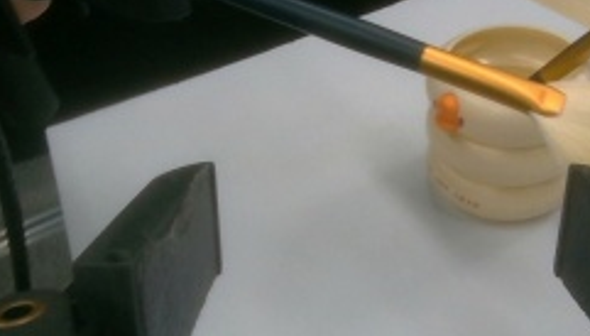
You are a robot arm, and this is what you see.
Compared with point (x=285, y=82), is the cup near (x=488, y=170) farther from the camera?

No.

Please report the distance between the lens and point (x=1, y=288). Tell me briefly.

I'd say 1232 mm.

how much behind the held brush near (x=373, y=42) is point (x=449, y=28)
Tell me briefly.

About 396 mm further away.

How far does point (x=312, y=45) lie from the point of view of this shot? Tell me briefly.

Somewhere near 538 mm.

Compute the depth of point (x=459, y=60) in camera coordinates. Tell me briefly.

Somewhere near 126 mm.

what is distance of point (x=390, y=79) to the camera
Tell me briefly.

It's about 477 mm away.

